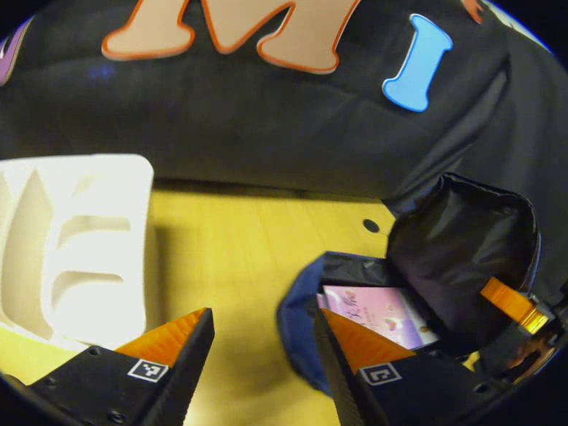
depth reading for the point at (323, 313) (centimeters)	13.1
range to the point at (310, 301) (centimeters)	29.1
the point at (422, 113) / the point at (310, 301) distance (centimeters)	48.8
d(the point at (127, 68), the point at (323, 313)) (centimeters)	37.8
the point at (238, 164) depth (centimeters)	41.0
